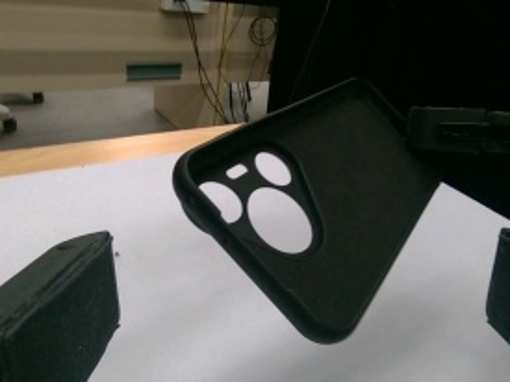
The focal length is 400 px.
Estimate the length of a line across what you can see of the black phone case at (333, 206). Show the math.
Real size ≈ 8.2 cm
Endpoints: (252, 122), (390, 265)
Apparent size = √((390 − 252)² + (265 − 122)²) = 199 px
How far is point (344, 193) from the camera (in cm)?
18.2
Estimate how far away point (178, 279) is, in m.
0.307
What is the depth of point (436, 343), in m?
0.296
